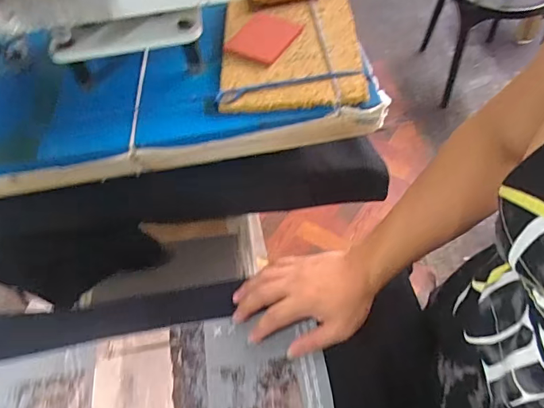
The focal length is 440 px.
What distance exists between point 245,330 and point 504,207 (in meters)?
0.331

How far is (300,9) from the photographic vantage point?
26.12 inches

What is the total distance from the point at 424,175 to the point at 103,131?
1.285 feet

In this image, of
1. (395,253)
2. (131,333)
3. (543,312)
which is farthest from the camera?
(131,333)

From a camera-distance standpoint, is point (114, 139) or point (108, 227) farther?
point (108, 227)

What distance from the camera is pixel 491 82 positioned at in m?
2.115

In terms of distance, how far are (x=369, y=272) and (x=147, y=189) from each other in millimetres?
362

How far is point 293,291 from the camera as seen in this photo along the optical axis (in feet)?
1.645

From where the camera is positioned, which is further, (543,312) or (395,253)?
(395,253)

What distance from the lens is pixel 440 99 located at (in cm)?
206.9

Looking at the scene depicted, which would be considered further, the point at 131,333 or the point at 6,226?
the point at 6,226

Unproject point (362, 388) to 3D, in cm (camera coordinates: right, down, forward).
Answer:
(12.6, 25.4, 62.6)

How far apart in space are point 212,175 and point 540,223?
1.595ft

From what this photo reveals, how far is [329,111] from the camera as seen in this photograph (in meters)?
0.553

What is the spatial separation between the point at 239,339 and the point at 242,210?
0.240m

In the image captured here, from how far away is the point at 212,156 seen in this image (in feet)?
1.916

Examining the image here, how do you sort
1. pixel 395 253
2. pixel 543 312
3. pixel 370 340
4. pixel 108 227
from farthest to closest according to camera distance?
pixel 108 227
pixel 370 340
pixel 395 253
pixel 543 312

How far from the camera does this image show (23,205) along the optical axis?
657mm

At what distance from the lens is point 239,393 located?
492 mm

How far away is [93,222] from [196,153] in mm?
238

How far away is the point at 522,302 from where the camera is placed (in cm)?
29.4

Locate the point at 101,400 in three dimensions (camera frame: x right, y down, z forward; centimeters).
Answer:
(-18.7, 21.5, 50.2)

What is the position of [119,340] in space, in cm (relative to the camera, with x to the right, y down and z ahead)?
(-17.9, 16.0, 53.6)
